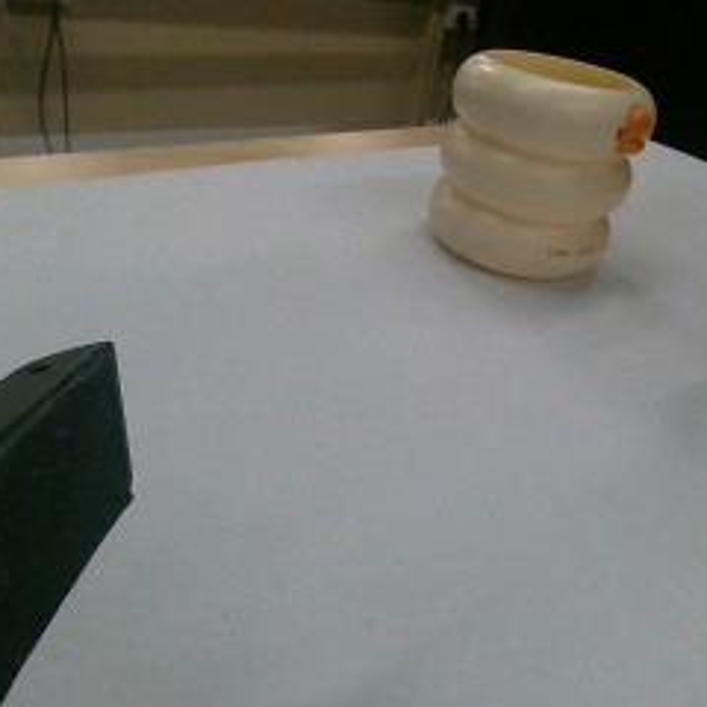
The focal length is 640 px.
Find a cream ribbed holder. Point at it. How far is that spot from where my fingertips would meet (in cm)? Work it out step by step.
Where the fingertips would meet: at (431, 365), depth ≈ 11.2 cm
Cream ribbed holder: at (549, 125), depth ≈ 29.5 cm
Ahead = object depth - fingertip depth = 29.5 - 11.2 = 18.3 cm
Right of the fingertips ≈ 7.1 cm
Down from the fingertips ≈ -10.8 cm
Total distance = √(ahead² + right² + down²) = √(18.3² + 7.1² + (-10.8)²) = 22.4 cm
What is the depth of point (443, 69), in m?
1.89
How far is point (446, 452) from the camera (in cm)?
22.6
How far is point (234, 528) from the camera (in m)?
0.19
